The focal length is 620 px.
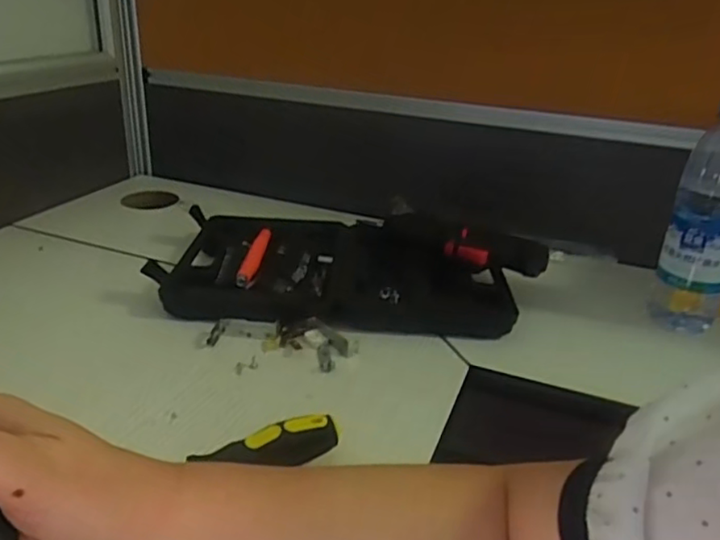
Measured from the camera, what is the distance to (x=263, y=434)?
0.41 meters

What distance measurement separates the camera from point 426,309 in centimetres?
59.4

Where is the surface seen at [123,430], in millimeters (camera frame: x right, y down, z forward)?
(-174, 119, 454)

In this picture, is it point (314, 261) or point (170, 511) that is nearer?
point (170, 511)

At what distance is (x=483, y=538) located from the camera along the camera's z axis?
1.045 feet

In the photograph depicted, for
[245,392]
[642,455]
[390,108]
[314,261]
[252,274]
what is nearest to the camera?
[642,455]

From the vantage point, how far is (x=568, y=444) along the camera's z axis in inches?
21.31

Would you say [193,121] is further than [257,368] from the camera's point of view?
Yes

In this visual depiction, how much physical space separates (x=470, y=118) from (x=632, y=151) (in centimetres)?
18.8

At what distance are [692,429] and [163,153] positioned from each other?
2.939 feet

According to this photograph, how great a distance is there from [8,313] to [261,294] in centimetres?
24.4

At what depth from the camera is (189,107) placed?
35.98 inches

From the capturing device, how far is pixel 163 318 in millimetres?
585

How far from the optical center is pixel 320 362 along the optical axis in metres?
0.54

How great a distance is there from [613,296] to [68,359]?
547mm

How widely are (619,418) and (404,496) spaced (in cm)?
27.1

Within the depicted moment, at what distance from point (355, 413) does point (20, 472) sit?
11.91 inches

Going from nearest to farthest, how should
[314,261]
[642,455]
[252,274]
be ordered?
[642,455]
[252,274]
[314,261]

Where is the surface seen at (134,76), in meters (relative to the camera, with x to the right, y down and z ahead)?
(-0.335, -0.287, 0.911)

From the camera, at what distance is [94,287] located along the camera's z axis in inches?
24.95

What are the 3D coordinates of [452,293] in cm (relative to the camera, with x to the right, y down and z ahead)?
(9.1, 2.4, 61.6)

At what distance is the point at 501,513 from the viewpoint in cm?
32.8

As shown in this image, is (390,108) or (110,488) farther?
(390,108)
